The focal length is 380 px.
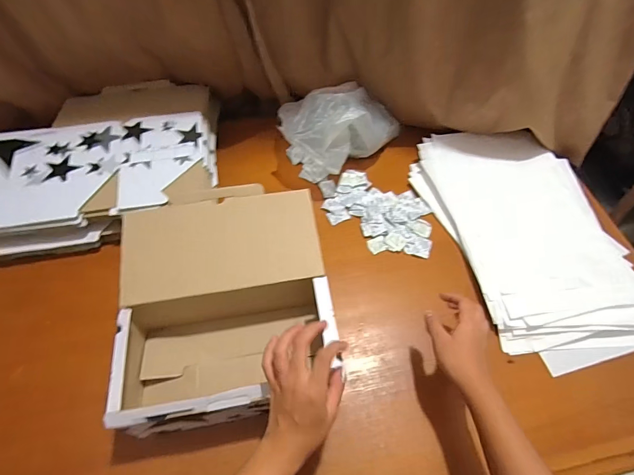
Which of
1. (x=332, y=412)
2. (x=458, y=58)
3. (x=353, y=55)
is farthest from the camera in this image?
(x=353, y=55)

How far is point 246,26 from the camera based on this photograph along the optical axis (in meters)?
0.635

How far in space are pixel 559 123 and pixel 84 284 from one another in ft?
2.995

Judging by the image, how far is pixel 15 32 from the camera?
2.164 ft

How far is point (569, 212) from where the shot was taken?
0.672 meters

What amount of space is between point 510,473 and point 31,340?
678 mm

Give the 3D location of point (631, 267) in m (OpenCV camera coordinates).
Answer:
(0.525, 0.051, 0.638)

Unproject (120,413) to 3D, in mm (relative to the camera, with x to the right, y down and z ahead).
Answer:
(-223, 199, 434)

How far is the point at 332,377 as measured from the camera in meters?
0.438

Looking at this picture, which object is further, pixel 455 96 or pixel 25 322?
pixel 455 96

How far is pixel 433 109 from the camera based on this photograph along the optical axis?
740 mm

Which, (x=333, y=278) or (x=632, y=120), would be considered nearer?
(x=333, y=278)

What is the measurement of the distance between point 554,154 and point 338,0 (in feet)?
1.711

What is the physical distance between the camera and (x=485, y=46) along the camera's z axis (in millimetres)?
606

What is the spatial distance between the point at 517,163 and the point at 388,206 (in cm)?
29.3

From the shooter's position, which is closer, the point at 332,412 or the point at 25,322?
the point at 332,412

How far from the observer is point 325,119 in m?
0.676

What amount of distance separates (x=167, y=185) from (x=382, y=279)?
394 millimetres

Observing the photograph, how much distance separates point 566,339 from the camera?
58.1cm

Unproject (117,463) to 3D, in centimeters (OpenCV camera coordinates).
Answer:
(-26.5, 30.2, 51.0)

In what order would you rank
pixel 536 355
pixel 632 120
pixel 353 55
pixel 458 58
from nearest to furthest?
pixel 536 355 < pixel 458 58 < pixel 353 55 < pixel 632 120

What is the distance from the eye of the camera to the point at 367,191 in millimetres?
736

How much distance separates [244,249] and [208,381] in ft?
0.638
